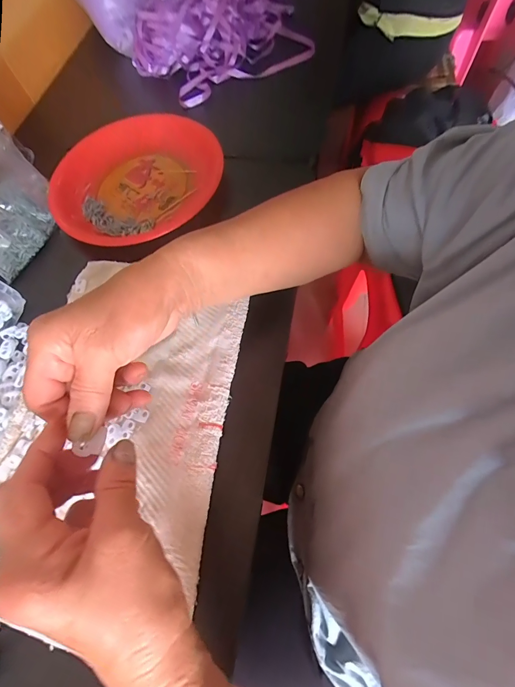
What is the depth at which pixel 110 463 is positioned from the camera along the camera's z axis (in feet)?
0.675

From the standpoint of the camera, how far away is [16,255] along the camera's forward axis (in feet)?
1.355

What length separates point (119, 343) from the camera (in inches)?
8.10

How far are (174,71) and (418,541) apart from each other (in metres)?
0.686

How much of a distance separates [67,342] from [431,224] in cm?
25.6

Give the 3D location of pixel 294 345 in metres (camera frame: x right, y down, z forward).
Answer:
(0.134, 0.007, 1.203)

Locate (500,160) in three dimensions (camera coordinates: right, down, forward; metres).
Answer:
(0.150, -0.113, 0.207)

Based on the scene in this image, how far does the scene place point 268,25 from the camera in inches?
21.60

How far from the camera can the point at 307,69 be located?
2.514 feet

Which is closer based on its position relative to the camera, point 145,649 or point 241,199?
point 145,649

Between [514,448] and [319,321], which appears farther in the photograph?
[319,321]

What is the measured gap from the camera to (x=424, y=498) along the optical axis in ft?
0.653

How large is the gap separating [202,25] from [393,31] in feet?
1.669

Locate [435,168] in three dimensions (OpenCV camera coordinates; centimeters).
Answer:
(13.1, -12.9, 24.8)

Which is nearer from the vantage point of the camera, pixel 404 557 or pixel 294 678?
pixel 404 557

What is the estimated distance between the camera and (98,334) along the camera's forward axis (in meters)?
0.199

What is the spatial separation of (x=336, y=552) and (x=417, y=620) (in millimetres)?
98

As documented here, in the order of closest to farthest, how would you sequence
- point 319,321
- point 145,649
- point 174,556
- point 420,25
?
1. point 145,649
2. point 174,556
3. point 420,25
4. point 319,321

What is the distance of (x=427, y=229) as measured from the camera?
0.244m

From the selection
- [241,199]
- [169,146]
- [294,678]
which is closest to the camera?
[294,678]

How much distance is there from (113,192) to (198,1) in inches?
12.84

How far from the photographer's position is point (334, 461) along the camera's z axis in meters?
0.312

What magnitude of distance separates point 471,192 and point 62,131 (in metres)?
0.888
